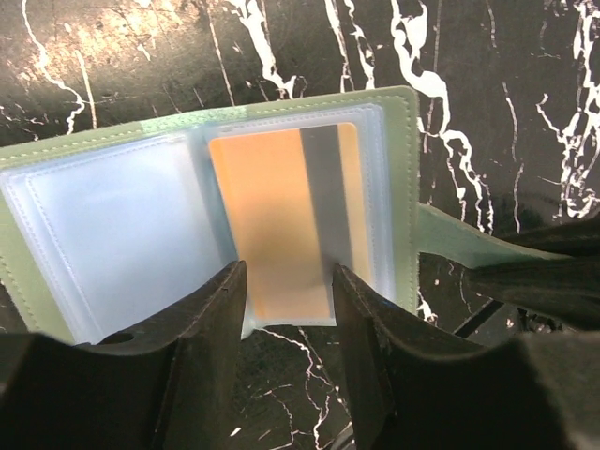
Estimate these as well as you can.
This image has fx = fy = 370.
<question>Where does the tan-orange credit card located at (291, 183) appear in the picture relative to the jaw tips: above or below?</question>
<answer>above</answer>
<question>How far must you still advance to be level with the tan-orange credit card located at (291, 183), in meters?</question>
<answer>0.016 meters</answer>
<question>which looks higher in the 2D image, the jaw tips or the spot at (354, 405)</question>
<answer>the jaw tips</answer>
